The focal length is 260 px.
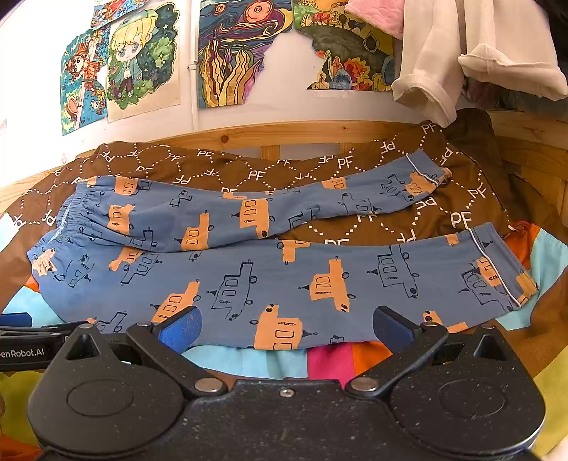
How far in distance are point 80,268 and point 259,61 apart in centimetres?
61.7

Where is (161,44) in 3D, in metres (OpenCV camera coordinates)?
(-0.359, -0.571, 0.528)

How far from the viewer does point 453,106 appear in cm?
33.2

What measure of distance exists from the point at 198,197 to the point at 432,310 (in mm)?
366

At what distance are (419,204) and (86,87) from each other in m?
0.989

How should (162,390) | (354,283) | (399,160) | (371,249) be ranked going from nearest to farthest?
(162,390) < (354,283) < (371,249) < (399,160)

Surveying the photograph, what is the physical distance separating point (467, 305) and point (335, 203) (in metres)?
0.230

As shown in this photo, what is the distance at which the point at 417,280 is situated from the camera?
0.876 feet

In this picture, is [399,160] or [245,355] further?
[399,160]

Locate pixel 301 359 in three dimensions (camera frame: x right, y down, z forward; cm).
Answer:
(1.2, 9.5, 20.6)

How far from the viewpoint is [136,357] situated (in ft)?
0.243

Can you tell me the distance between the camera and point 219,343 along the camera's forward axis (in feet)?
0.723

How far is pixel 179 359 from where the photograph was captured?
6.6cm

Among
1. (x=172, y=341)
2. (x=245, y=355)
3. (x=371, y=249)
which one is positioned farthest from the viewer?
(x=371, y=249)

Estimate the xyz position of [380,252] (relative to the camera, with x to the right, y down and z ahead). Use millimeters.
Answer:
(117, 10, 323)

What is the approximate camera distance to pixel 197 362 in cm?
20.5

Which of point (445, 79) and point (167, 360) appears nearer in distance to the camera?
point (167, 360)

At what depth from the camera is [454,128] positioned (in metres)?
0.410

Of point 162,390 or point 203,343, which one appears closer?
point 162,390

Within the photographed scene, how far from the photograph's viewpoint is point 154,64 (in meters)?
0.554

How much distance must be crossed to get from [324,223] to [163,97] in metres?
0.597

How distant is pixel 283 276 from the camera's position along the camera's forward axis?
313mm

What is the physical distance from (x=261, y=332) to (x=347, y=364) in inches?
3.25
